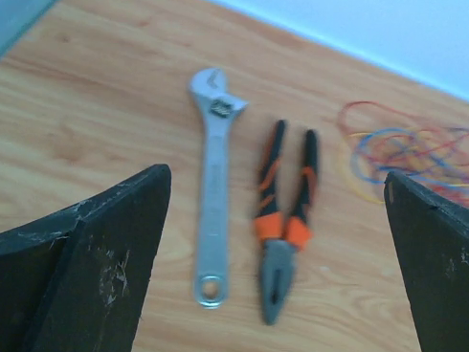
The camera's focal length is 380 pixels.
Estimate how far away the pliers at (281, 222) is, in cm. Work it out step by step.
Actual size ≈ 4.8 cm
Edge pixels: (255, 219), (307, 225)
Apparent size = √((307 − 255)² + (225 − 219)²) = 52 px
Depth = focal length × actual size / apparent size = 380 × 4.8 / 52 = 35.1 cm
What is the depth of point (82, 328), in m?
0.09
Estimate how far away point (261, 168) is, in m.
0.37
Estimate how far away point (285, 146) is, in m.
0.41
